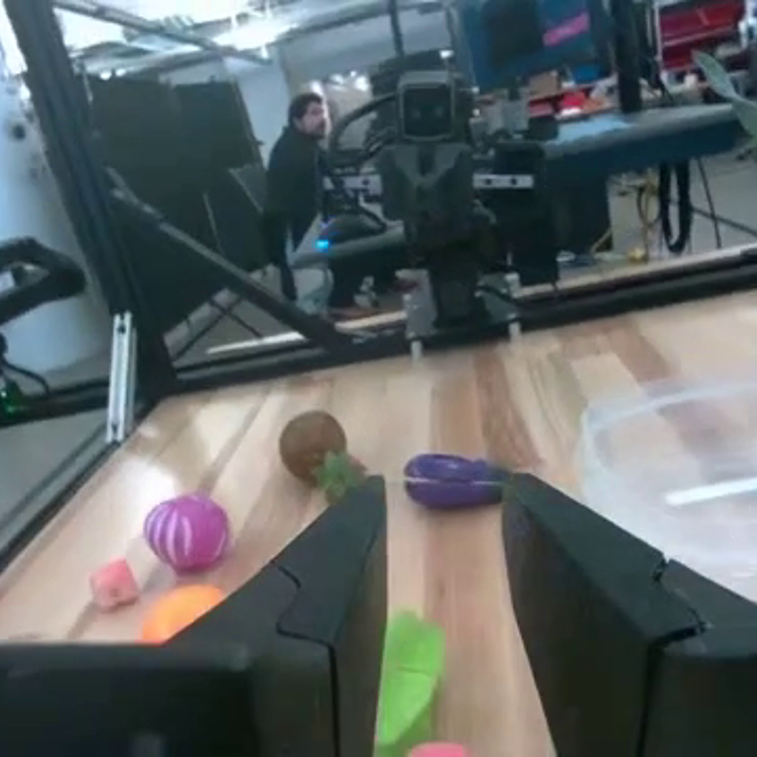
(1) Which way should I jog the tool to line it up with the magenta white-striped ball, left or right?
Solution: left
(2) Lateral offset direction of the purple eggplant relative to the TCP: left or right?
Solution: right
(3) What's the remaining forward stroke to the magenta white-striped ball (millimetres)?
Solution: 274 mm
(4) What's the remaining forward stroke to the purple eggplant (millimetres)?
Solution: 294 mm
